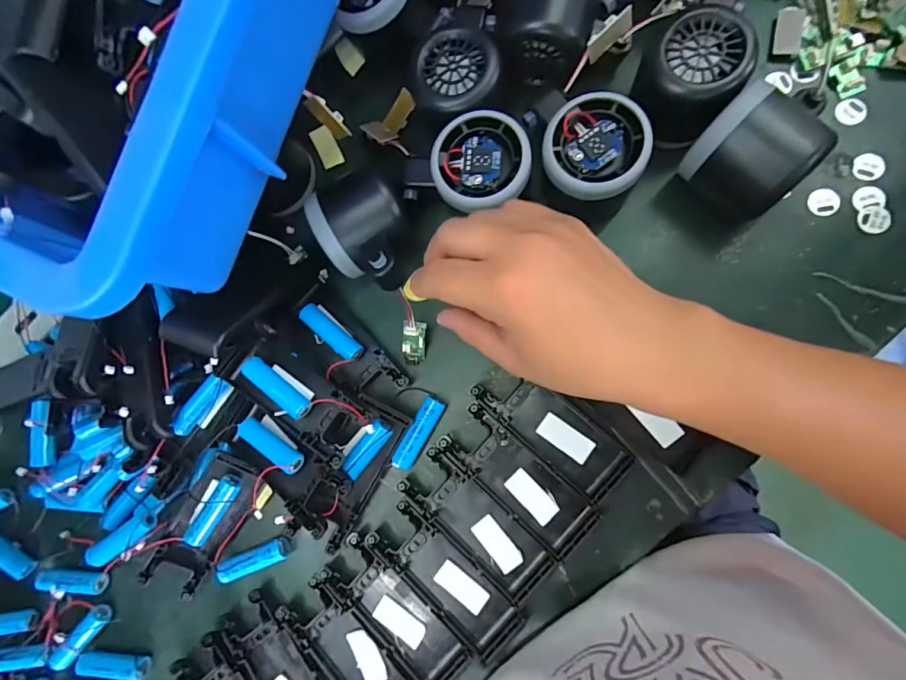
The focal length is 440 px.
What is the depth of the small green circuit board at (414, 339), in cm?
29.6
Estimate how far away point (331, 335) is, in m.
0.298
